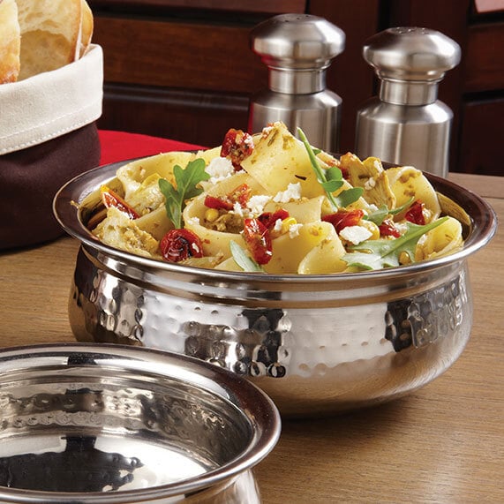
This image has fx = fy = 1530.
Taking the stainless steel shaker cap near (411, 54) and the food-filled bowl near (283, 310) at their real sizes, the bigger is the food-filled bowl.
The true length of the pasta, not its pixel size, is 12.8 cm.
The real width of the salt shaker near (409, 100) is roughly 4.3 cm.
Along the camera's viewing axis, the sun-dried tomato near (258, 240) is 52.0 cm out.
